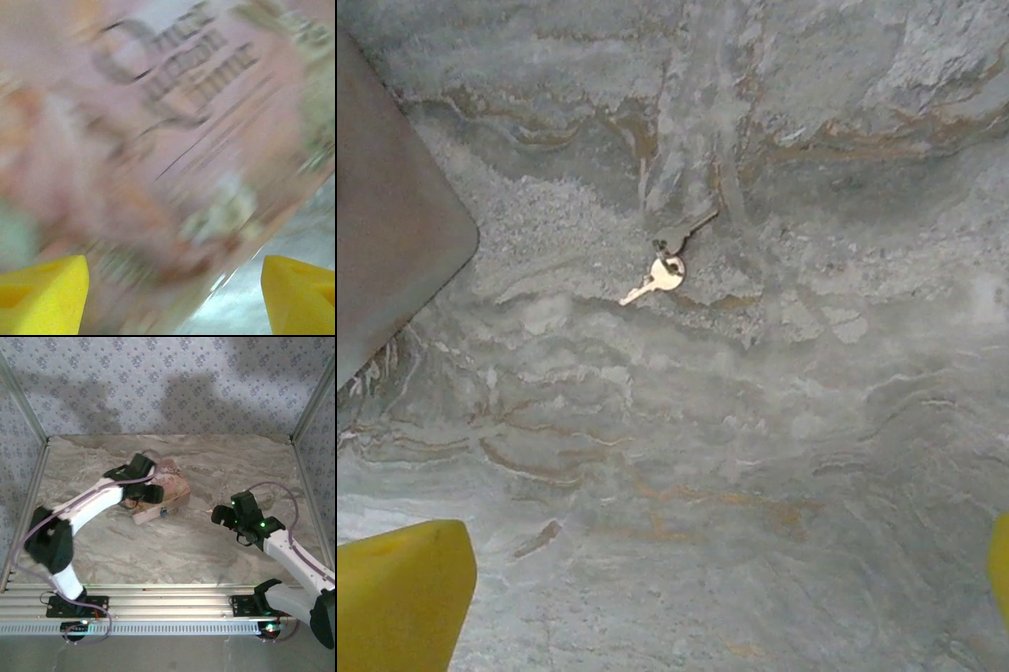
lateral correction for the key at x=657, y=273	Left 2.8 cm.
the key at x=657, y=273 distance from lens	21.7 cm.
